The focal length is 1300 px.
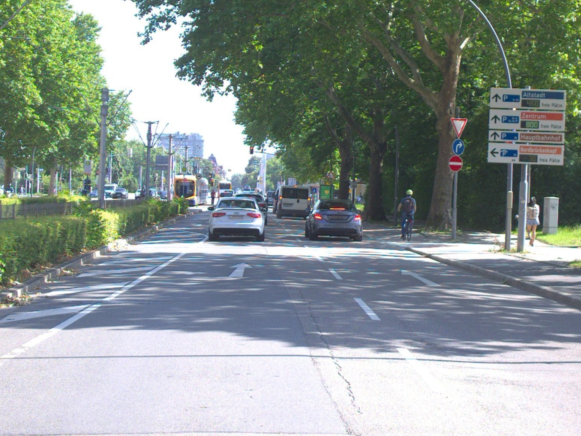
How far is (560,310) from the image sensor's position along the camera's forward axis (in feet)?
69.3

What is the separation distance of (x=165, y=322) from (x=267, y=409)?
6744 mm

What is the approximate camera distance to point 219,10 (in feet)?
171

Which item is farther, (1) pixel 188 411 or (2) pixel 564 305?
(2) pixel 564 305

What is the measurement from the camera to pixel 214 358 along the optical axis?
12666 mm

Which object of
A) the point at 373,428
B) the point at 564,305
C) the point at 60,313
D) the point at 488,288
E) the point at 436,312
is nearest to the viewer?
the point at 373,428

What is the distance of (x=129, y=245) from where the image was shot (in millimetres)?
37146

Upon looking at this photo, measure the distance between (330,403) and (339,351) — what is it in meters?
3.51

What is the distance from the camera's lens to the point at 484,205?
197ft

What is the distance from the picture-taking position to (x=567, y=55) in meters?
43.0

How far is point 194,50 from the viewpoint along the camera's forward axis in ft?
178

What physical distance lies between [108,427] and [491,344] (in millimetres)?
7246

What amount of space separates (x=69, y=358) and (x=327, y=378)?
2.69 metres

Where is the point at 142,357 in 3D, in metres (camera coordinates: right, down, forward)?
(-1.45, 1.36, 12.72)

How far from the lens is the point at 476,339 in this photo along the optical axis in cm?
1566

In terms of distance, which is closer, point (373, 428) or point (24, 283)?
point (373, 428)

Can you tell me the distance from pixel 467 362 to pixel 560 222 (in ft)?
117

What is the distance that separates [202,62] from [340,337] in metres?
39.5

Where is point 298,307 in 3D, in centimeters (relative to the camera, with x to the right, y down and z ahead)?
(11, 128, 1868)

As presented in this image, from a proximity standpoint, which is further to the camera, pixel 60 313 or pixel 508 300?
pixel 508 300

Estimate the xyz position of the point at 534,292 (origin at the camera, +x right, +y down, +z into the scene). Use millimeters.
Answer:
(4531, 1372, 24246)

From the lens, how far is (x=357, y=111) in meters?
75.8

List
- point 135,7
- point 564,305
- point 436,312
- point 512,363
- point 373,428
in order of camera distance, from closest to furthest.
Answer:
1. point 373,428
2. point 512,363
3. point 436,312
4. point 564,305
5. point 135,7
